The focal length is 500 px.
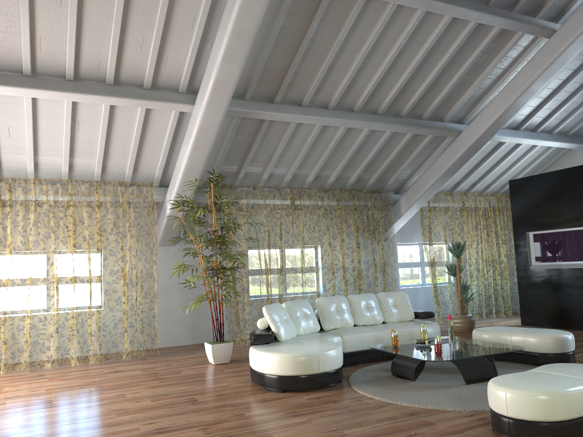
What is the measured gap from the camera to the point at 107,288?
13.2 metres

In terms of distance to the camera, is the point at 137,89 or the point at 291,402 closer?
the point at 291,402

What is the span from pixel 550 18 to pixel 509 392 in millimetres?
5576

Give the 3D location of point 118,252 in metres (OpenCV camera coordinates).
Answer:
(-4.61, 0.92, 13.46)

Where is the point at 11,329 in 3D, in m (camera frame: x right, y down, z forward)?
(-6.35, 2.52, 11.45)

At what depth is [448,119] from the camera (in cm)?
810

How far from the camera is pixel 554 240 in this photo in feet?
27.3

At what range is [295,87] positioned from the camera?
266 inches

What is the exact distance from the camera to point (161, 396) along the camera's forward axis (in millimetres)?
4918

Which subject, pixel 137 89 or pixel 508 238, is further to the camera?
pixel 508 238

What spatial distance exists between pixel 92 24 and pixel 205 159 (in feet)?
6.89

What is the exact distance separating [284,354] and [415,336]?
86.0 inches

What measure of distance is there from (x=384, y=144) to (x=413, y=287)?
12.0 feet

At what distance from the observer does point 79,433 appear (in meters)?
3.88

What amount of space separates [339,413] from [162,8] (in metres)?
4.29

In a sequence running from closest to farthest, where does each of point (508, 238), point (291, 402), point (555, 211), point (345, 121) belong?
point (291, 402) → point (345, 121) → point (555, 211) → point (508, 238)

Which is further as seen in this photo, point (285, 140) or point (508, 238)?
point (508, 238)

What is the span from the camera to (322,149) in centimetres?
810

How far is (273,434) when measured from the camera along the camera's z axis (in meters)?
3.65

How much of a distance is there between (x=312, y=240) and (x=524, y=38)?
7.11 m

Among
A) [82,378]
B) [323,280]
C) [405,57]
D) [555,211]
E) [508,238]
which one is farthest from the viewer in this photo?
[508,238]

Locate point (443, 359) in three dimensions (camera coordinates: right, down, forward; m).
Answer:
(1.38, 1.28, 4.58)

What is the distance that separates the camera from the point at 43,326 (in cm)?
1315
